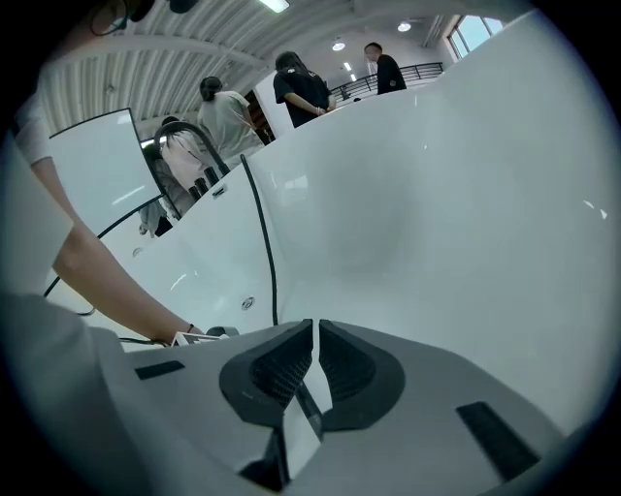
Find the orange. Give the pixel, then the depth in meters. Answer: I can't tell, because I don't see any orange.
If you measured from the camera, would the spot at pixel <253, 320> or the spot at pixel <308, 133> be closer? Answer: The spot at pixel <308, 133>.
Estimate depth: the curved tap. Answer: 0.422 m.
